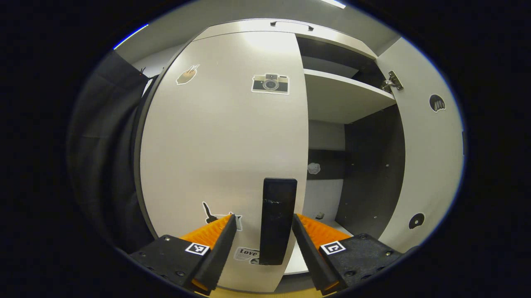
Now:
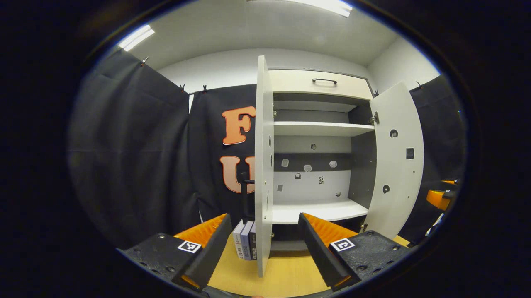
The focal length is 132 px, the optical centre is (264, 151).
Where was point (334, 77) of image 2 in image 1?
[311, 20]
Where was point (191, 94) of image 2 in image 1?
[150, 78]
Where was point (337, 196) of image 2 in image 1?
[315, 220]
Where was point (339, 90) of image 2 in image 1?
[320, 30]
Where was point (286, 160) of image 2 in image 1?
hidden
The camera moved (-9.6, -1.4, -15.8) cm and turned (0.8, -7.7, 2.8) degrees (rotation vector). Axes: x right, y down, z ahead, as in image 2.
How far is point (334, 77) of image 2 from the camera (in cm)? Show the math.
In image 1: (311, 20)
Lens distortion: too large to triangulate
Estimated depth ≈ 23.1 cm
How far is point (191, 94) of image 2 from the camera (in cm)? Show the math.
In image 1: (150, 78)
Lens distortion: too large to triangulate
Estimated depth ≈ 51.5 cm
